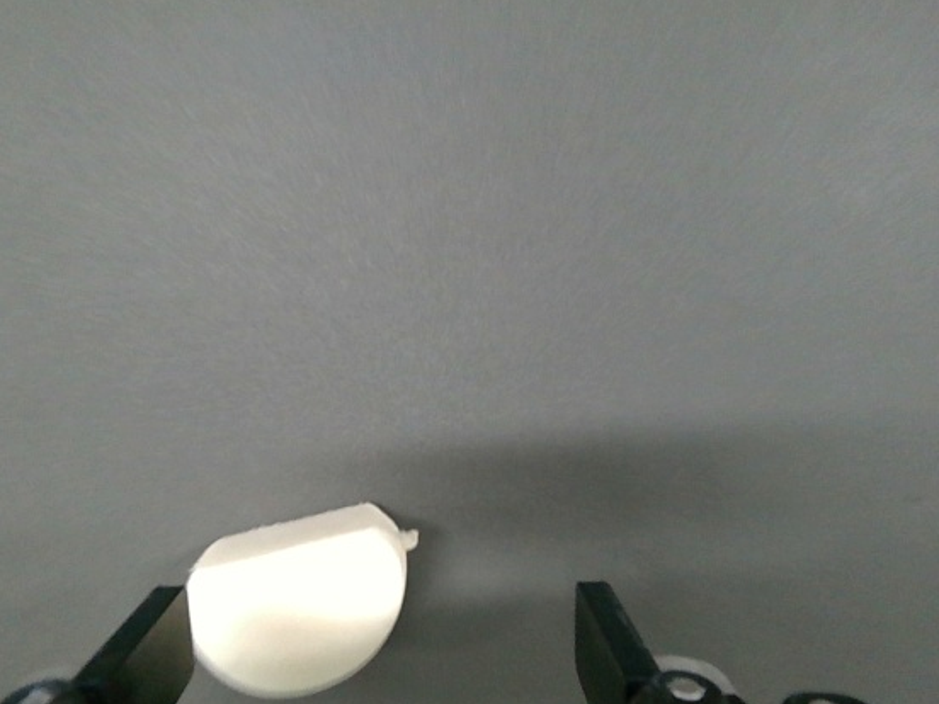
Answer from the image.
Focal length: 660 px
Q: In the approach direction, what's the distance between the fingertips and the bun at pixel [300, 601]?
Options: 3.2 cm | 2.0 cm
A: 2.0 cm
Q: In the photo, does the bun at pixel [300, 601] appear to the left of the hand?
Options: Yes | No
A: Yes
